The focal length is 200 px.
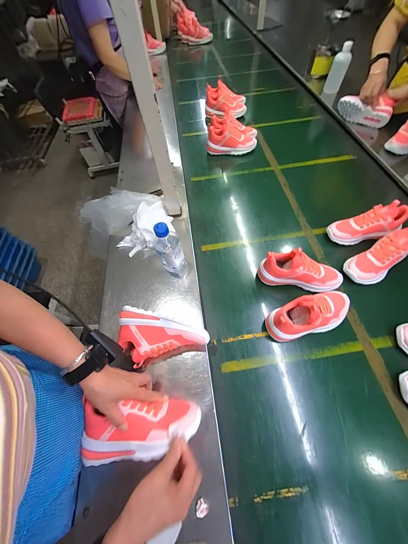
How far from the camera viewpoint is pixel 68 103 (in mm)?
1587

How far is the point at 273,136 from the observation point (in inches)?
51.00

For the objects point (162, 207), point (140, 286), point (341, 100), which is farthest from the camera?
point (341, 100)

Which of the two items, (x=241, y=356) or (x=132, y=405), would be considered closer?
(x=132, y=405)

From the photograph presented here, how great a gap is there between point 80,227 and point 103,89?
36.75 inches

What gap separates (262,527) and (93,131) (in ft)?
7.27

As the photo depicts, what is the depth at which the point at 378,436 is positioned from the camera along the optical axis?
38.8cm

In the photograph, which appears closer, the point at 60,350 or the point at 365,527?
the point at 60,350

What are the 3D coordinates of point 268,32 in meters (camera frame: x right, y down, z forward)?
(0.533, -1.985, 1.626)

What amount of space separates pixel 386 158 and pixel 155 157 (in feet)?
3.02

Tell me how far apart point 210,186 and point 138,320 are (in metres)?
0.59

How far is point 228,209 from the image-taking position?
2.296 feet

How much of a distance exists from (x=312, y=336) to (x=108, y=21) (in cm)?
147.8

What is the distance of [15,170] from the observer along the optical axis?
6.566 ft

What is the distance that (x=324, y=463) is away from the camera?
1.242 ft

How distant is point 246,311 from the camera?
1.745 feet

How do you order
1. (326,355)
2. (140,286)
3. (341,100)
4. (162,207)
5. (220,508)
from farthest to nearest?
(341,100), (162,207), (140,286), (326,355), (220,508)

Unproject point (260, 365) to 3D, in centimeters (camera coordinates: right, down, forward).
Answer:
(13.2, 21.9, 46.0)

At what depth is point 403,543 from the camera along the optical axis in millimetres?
325

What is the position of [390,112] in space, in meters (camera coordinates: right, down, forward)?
(0.744, -0.639, 0.782)

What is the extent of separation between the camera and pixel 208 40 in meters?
1.57

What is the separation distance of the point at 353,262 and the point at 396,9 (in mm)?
1019

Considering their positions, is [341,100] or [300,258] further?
[341,100]
